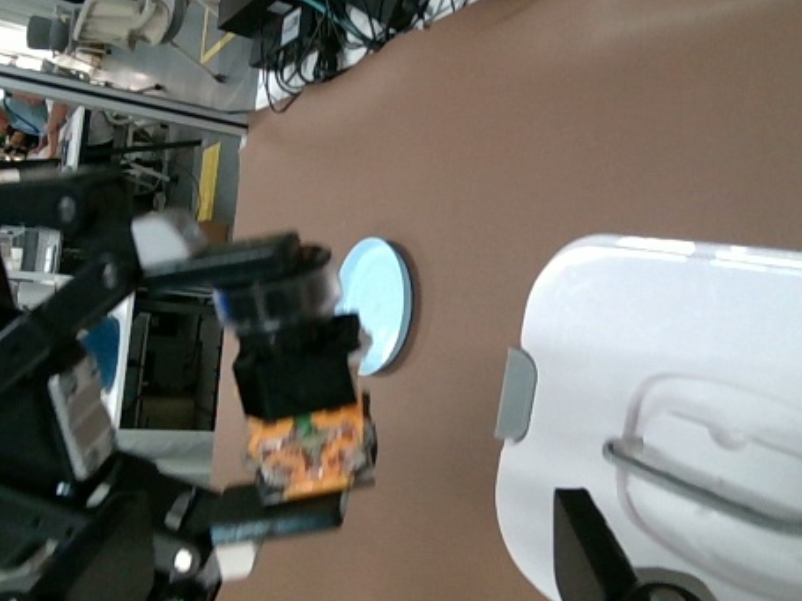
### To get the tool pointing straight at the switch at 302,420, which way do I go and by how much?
To line the gripper up with the switch at 302,420, it should move 12 millimetres left and 20 millimetres up.

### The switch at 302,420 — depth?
The camera's distance to the switch at 302,420 comes out to 164 millimetres.

